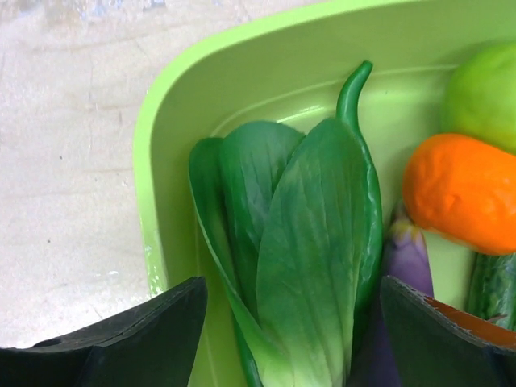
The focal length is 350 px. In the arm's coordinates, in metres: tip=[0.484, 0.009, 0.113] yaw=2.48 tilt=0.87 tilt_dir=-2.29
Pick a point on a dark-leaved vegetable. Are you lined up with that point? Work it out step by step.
Dark-leaved vegetable: pixel (297, 234)
Going straight down, the gripper lands at: (289, 279)
Offset right in the image ≈ 0.003 m
Offset up in the image ≈ 0.021 m
Image right, in the arm's axes = (cos(yaw), sin(yaw)) = (cos(2.48), sin(2.48)) = (-0.789, 0.614)
Image up, in the arm's axes = (-sin(yaw), cos(yaw)) = (-0.614, -0.789)
Move = offset right * image right + offset up * image up = 0.003 * (-0.789, 0.614) + 0.021 * (-0.614, -0.789) = (-0.015, -0.015) m
Goal = tip + move = (0.484, 0.009) + (-0.015, -0.015) = (0.469, -0.006) m
Distance to move = sqrt((-0.015)^2 + (-0.015)^2) = 0.021 m
Lined up (within 0.02 m)? 0.021 >= 0.02, so no
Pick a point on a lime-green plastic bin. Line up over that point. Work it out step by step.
Lime-green plastic bin: pixel (161, 169)
Going straight down, the gripper lands at: (289, 279)
Offset right in the image ≈ -0.063 m
Offset up in the image ≈ 0.053 m
Image right, in the arm's axes = (cos(yaw), sin(yaw)) = (cos(2.48), sin(2.48)) = (-0.789, 0.614)
Image up, in the arm's axes = (-sin(yaw), cos(yaw)) = (-0.614, -0.789)
Move = offset right * image right + offset up * image up = -0.063 * (-0.789, 0.614) + 0.053 * (-0.614, -0.789) = (0.017, -0.080) m
Goal = tip + move = (0.484, 0.009) + (0.017, -0.080) = (0.501, -0.071) m
Distance to move = sqrt(0.017^2 + (-0.080)^2) = 0.082 m
Lined up before the move (within 0.02 m)? 0.082 >= 0.02, so no
